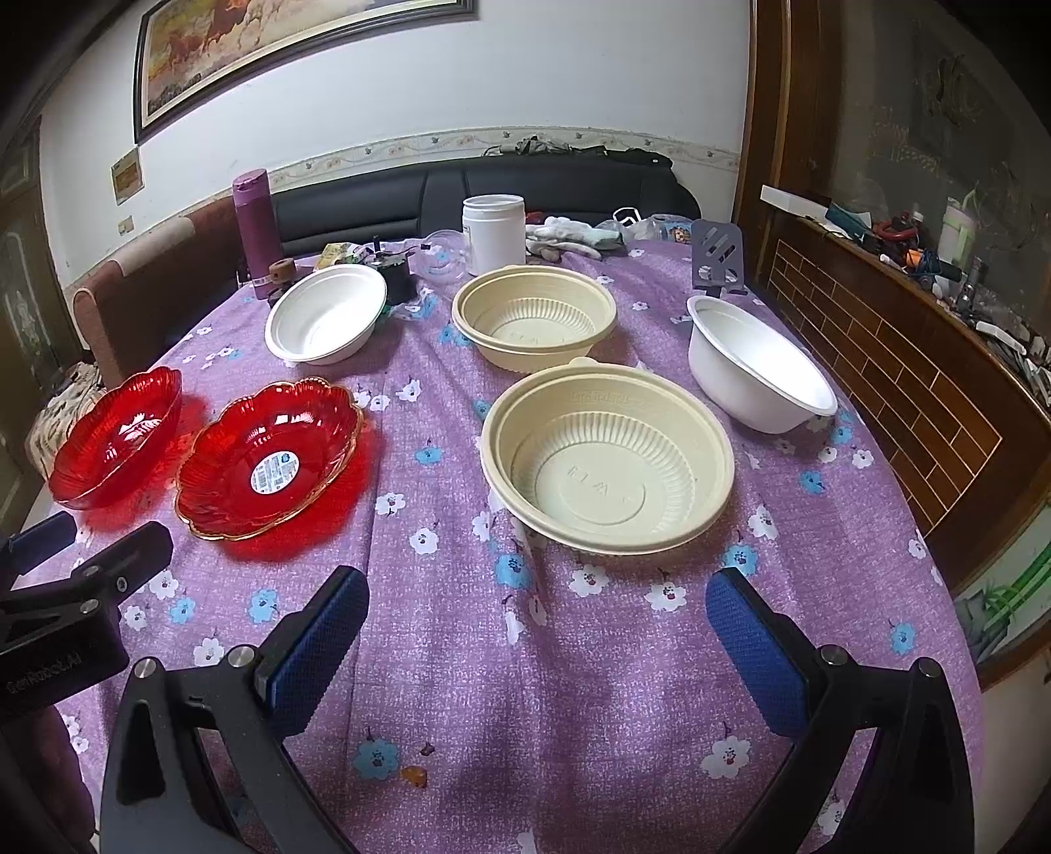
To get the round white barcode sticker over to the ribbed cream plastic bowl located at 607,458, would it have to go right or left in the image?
Right.

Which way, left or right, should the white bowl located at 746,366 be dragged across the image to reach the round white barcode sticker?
Left.

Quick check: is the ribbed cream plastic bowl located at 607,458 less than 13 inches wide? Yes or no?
Yes.

